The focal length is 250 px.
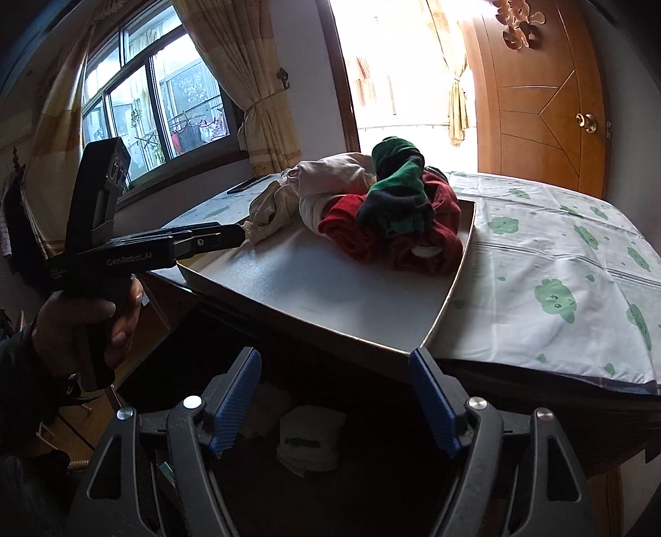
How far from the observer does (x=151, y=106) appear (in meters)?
1.06

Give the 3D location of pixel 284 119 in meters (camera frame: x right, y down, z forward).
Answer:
(-0.246, -0.820, 1.055)

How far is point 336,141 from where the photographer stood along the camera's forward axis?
115.6cm

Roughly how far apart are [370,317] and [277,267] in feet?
0.45

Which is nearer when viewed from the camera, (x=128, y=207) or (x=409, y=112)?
(x=128, y=207)

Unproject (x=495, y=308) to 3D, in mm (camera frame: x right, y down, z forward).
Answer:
(131, 19, 175)

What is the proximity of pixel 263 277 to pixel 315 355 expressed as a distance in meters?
0.12

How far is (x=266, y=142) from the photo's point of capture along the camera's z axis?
106.8 centimetres

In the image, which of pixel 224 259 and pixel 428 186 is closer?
pixel 428 186

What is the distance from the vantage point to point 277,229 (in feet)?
1.22

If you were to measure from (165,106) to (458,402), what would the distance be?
1.99 meters

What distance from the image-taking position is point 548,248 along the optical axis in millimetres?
225

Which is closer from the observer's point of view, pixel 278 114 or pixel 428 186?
pixel 428 186

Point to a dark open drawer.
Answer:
(387,440)

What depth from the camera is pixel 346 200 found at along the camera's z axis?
0.25 m

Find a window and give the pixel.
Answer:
(157,103)

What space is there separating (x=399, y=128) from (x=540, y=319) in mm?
2899

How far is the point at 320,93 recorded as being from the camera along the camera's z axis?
1.00 m

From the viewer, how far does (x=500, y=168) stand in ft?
3.31
